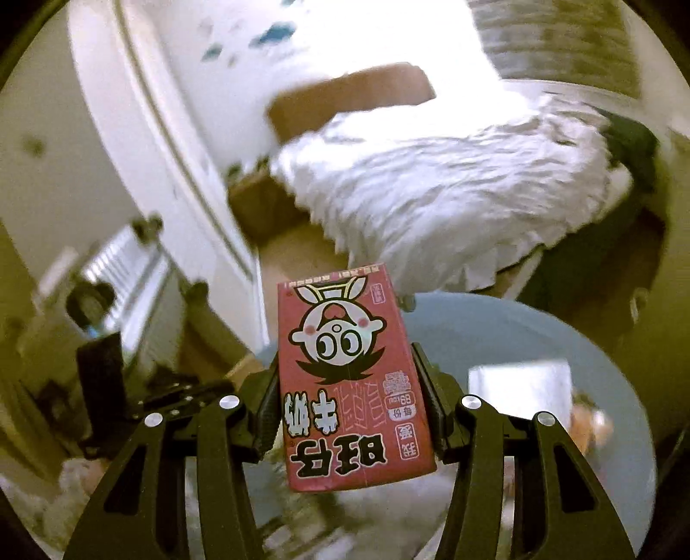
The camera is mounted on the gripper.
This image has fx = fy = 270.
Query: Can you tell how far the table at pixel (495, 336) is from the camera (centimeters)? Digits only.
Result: 26.6
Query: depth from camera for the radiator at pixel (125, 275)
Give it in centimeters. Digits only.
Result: 41.0
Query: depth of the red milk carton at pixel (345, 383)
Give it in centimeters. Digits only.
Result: 9.2
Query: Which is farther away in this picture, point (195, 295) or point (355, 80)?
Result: point (355, 80)
